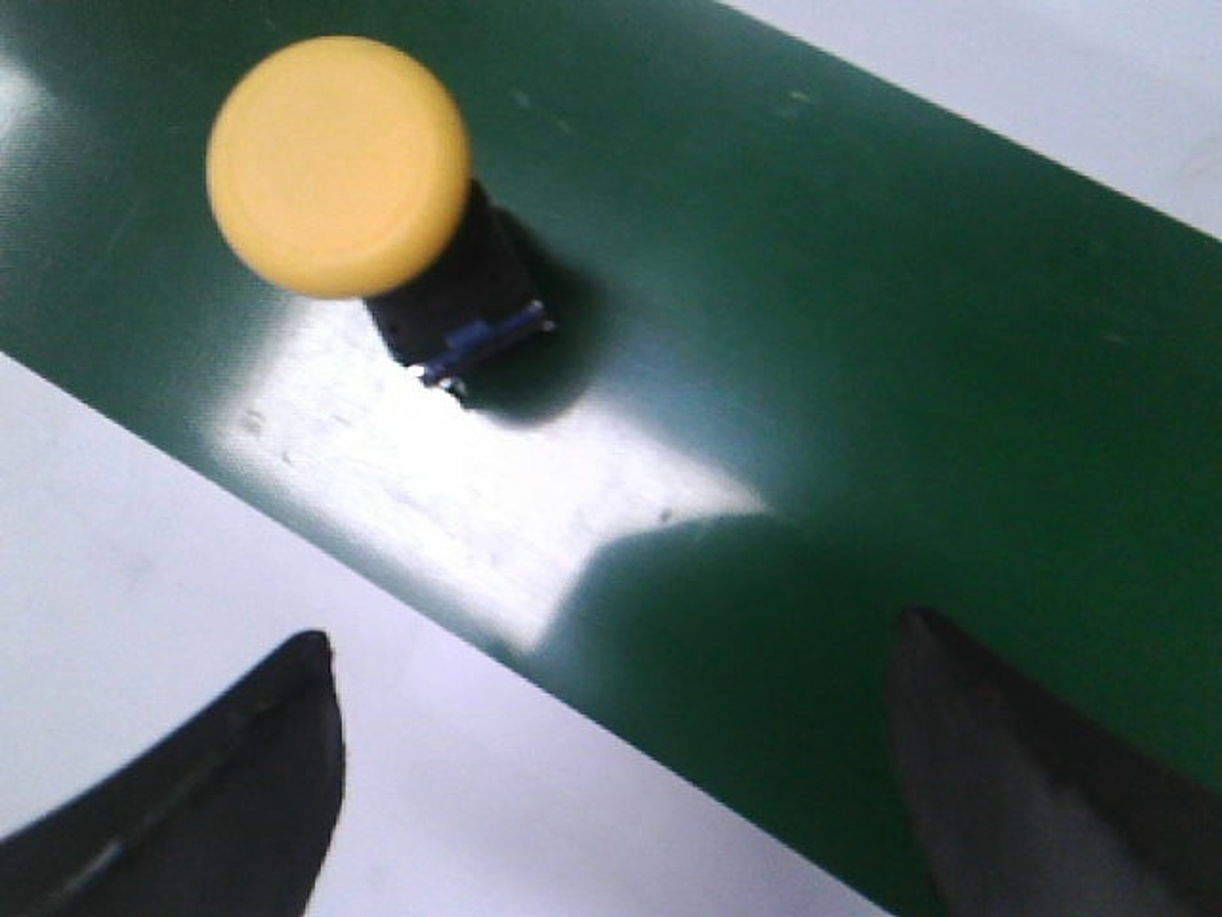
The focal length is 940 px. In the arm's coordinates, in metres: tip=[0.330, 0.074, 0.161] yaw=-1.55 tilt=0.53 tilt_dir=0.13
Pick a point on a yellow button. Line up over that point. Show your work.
Yellow button: at (337, 148)
Where the gripper would land: (652, 655)
Offset right in the picture ≈ -0.036 m
Offset up in the picture ≈ 0.073 m
Picture right, in the arm's axes = (cos(yaw), sin(yaw)) = (cos(-1.55), sin(-1.55)) = (0.021, -1.000)
Picture up, in the arm's axes = (-sin(yaw), cos(yaw)) = (1.000, 0.021)
Move = offset right × picture right + offset up × picture up = -0.036 × (0.021, -1.000) + 0.073 × (1.000, 0.021) = (0.072, 0.038) m
Target = tip + move = (0.330, 0.074) + (0.072, 0.038) = (0.402, 0.112) m
Distance to move = √(0.072² + 0.038²) = 0.081 m
Already lined up (within 0.02 m)? 0.081 ≥ 0.02, so no
